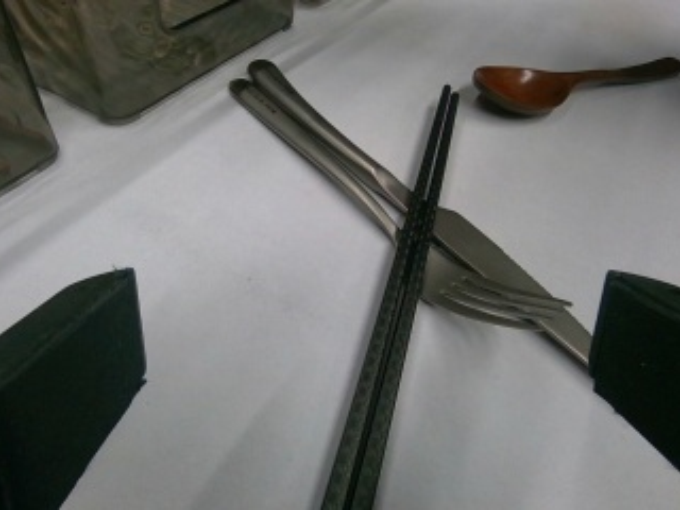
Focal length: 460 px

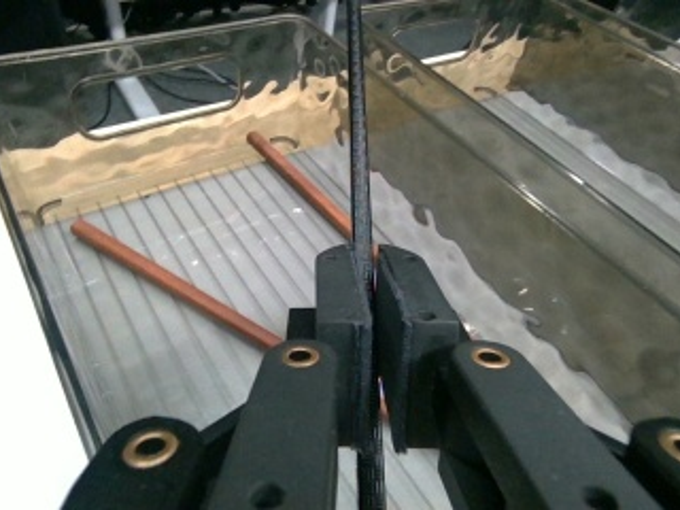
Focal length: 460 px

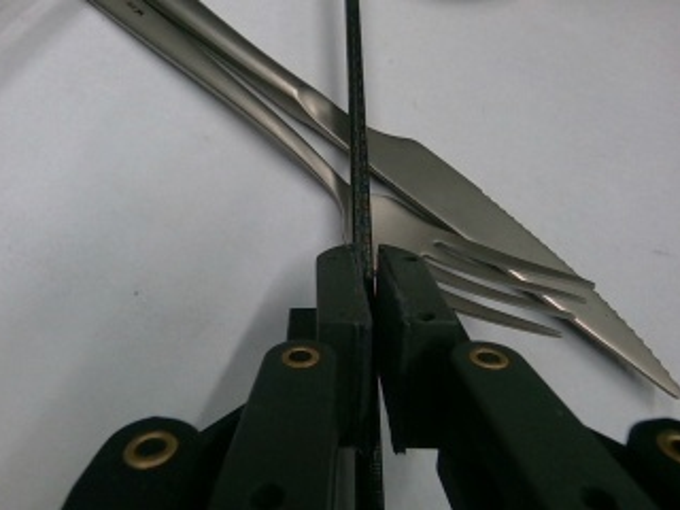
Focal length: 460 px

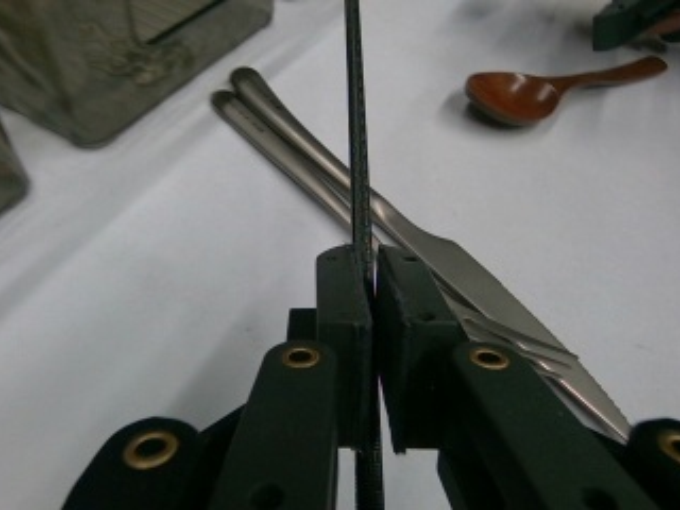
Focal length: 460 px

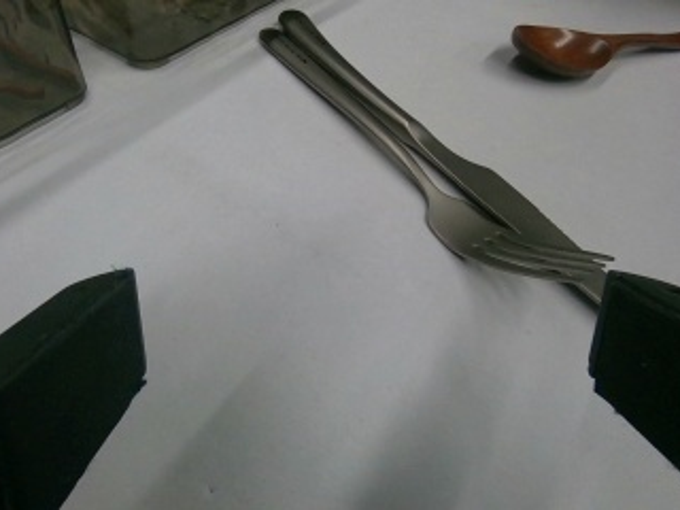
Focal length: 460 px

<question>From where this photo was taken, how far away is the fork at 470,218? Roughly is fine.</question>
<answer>About 17 cm.</answer>
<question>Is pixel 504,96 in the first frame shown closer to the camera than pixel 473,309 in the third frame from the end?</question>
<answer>No.</answer>
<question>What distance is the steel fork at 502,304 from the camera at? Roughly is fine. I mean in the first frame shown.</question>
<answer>About 16 cm.</answer>
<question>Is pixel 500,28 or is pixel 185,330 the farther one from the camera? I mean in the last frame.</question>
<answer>Pixel 500,28.</answer>
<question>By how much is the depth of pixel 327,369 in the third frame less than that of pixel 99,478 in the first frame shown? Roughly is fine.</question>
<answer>5 cm.</answer>
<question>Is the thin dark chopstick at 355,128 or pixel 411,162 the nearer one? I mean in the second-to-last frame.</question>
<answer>The thin dark chopstick at 355,128.</answer>
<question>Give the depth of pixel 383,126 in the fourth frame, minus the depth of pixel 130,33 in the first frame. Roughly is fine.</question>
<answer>5 cm.</answer>
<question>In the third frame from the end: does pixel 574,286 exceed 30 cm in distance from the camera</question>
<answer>No.</answer>
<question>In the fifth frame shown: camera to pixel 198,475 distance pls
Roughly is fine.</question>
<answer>About 11 cm.</answer>
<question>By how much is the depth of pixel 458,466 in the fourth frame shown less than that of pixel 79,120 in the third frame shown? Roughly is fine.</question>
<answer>6 cm.</answer>
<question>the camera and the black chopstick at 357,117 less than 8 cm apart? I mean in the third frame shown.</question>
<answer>No.</answer>
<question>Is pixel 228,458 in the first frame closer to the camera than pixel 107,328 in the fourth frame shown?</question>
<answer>Yes.</answer>
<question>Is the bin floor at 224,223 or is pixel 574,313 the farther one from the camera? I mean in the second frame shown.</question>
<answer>The bin floor at 224,223.</answer>
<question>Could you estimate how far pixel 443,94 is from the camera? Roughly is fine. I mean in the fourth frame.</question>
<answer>About 26 cm.</answer>
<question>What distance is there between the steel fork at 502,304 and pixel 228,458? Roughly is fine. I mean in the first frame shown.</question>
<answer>About 10 cm.</answer>
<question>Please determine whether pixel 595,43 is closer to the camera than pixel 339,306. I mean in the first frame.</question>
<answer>No.</answer>
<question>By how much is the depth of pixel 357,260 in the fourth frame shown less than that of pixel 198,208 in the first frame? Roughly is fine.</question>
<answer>8 cm.</answer>
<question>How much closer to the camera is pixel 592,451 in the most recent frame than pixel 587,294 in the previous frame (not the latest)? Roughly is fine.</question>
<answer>7 cm.</answer>
